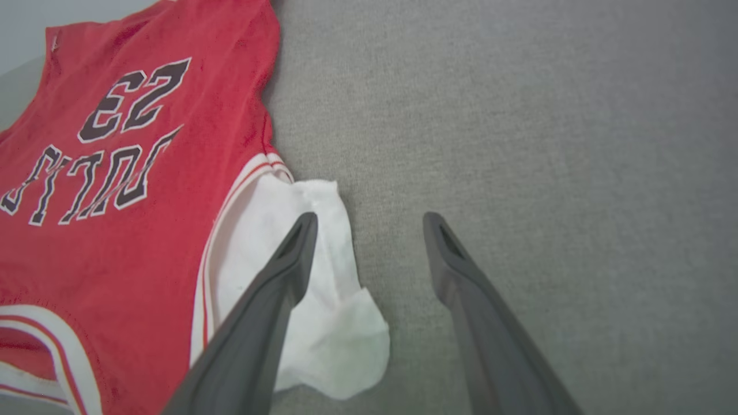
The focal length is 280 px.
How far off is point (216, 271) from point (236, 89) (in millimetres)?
139

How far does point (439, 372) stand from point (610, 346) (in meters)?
0.073

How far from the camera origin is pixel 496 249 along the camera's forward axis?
0.138 m

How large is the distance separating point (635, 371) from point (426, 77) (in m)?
0.188

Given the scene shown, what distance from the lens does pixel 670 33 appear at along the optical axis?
0.173 m

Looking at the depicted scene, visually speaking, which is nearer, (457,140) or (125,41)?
(457,140)

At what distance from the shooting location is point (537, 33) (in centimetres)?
19.1

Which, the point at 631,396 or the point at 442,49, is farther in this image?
the point at 442,49

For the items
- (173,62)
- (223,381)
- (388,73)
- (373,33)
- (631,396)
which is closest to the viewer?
(223,381)

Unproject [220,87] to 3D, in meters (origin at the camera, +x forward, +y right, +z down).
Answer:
(0.216, -0.114, -0.091)

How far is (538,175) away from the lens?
0.485ft

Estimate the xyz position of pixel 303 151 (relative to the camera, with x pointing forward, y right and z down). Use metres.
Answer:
(0.180, -0.041, -0.034)

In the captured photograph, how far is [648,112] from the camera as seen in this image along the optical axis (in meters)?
0.151

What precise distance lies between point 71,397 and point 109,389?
0.028 metres

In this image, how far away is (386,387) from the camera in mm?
127

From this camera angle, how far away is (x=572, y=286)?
12.6 cm

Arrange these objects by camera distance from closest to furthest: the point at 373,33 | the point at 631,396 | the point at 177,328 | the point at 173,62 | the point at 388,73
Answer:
1. the point at 631,396
2. the point at 177,328
3. the point at 388,73
4. the point at 373,33
5. the point at 173,62

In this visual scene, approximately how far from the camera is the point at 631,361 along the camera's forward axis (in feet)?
0.363

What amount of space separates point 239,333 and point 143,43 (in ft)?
1.122

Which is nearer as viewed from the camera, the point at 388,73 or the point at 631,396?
the point at 631,396

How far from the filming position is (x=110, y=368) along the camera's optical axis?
0.483 ft

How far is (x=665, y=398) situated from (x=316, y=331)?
14.9cm

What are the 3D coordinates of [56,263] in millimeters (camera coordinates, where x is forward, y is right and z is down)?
(186, -219, 41)
